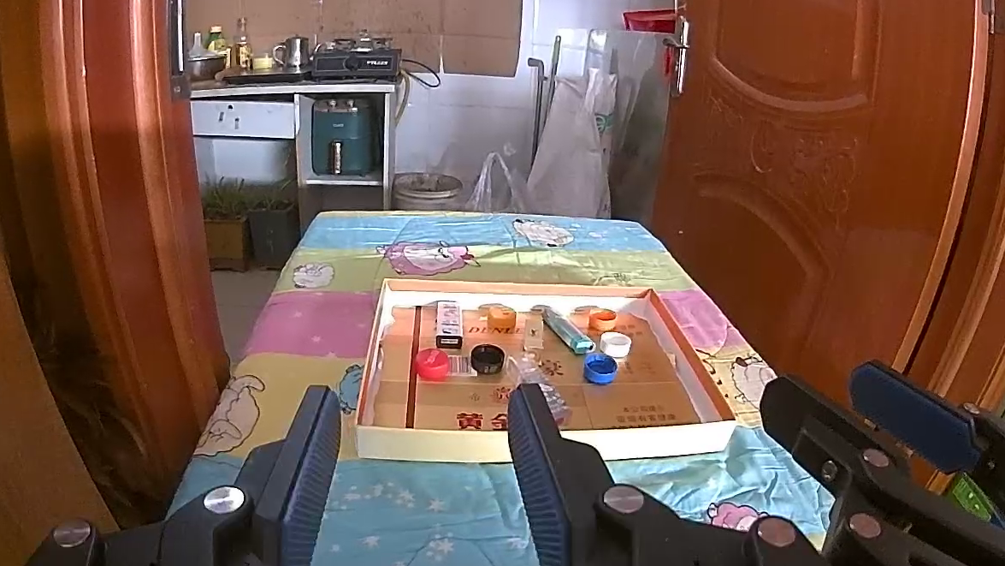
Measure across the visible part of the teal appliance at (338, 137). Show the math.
Physical size ≈ 23.3 cm
Edge pixels: (311, 137), (373, 137)
Apparent size = 373 − 311 = 62 px
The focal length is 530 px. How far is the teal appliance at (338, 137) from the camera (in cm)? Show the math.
Depth = focal length × physical size ÷ apparent size = 530 × 23.3 ÷ 62 = 199.2 cm
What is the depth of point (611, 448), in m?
0.36
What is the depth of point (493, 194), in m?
1.55
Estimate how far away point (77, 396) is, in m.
0.27
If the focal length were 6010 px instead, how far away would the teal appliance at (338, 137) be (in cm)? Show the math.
Depth = focal length × physical size ÷ apparent size = 6010 × 23.3 ÷ 62 = 2258.6 cm
